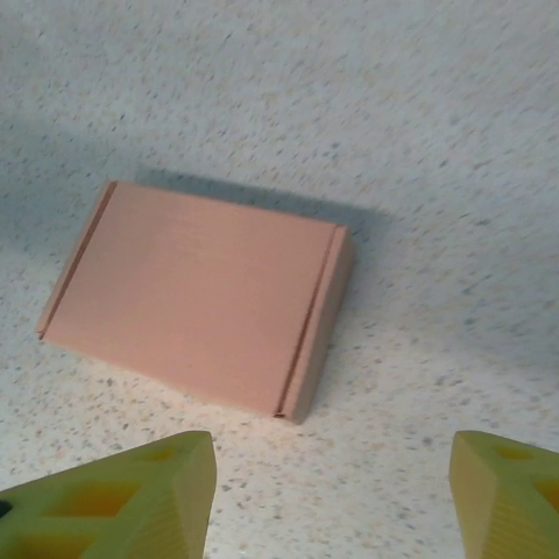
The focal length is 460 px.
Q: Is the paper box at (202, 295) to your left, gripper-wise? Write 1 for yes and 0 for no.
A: 1
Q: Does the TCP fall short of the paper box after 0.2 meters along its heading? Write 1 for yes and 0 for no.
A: 0
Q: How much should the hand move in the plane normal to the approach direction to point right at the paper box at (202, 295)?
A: 0.066 meters left, 0.038 meters down
